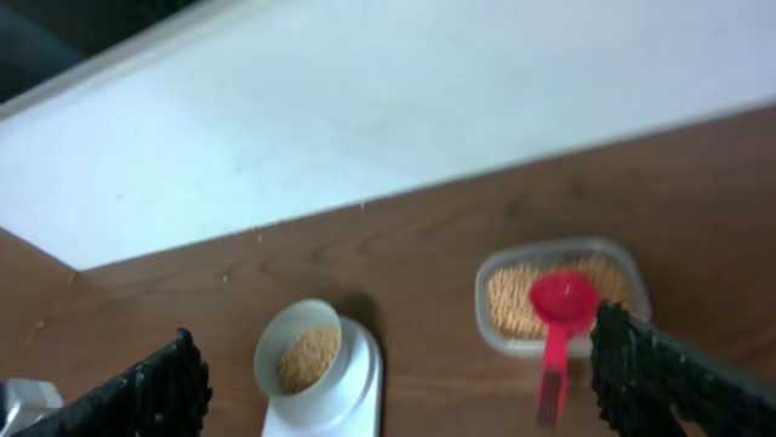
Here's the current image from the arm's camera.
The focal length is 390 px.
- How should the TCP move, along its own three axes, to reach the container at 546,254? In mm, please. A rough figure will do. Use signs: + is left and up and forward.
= (-181, -152, +315)
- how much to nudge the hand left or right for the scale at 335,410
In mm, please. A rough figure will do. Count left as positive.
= +58
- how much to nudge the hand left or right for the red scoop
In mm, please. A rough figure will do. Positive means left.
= -185
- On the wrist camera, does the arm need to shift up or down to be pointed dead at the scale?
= down
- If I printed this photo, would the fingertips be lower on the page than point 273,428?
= No.
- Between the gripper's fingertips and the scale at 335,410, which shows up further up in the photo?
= The gripper's fingertips.
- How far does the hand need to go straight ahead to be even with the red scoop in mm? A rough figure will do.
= 265
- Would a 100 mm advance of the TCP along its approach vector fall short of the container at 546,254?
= Yes.
